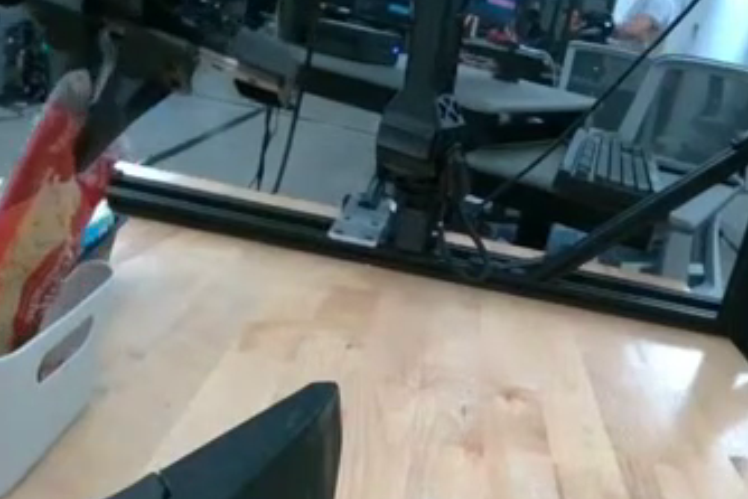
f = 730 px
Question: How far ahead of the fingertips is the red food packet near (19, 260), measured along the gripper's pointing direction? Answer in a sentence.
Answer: The forward distance from the fingertips along the gripper's pointing direction to the red food packet near (19, 260) is 22.6 cm.

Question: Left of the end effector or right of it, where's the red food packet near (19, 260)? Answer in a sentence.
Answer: Compared with the jaws, the red food packet near (19, 260) is off to the left.

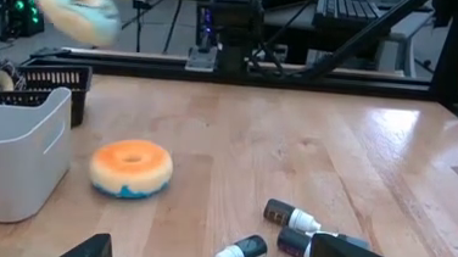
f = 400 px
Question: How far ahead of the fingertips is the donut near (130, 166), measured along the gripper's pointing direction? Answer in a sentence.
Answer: The forward distance from the fingertips along the gripper's pointing direction to the donut near (130, 166) is 25.9 cm.

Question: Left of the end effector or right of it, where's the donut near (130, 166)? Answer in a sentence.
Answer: Compared with the jaws, the donut near (130, 166) is off to the left.

